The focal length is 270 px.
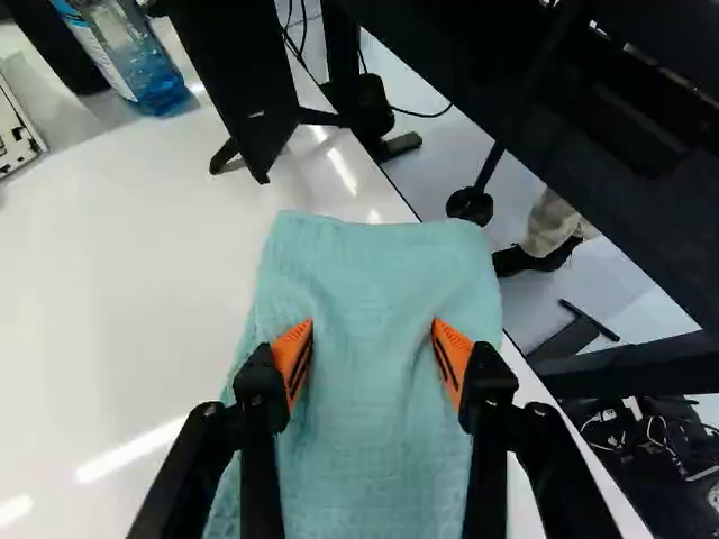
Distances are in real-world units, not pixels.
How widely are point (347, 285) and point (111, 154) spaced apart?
0.311 metres

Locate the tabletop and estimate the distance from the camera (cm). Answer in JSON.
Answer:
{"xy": [100, 304], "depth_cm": 21.4}

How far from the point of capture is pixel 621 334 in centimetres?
97.7

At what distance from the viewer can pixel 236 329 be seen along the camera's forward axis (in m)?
0.204

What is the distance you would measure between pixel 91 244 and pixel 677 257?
49.3 centimetres

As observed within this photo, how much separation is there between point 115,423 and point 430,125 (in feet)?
5.304

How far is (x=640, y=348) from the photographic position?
0.436 metres

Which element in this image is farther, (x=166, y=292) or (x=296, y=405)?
(x=166, y=292)

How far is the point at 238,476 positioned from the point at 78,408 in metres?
0.136

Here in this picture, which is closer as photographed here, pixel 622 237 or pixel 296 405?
pixel 296 405

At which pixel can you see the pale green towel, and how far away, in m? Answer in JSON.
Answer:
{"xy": [365, 448], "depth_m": 0.153}

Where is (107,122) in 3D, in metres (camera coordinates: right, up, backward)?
(-0.310, 0.185, -0.307)

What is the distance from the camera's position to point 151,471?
167 mm

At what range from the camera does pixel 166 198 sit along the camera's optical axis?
258 millimetres

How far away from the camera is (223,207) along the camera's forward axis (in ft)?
0.830

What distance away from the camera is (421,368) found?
0.173 metres

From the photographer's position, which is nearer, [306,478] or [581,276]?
[306,478]

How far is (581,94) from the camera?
199mm

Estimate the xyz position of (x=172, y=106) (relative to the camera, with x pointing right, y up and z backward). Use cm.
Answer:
(-23.2, 20.4, -31.0)
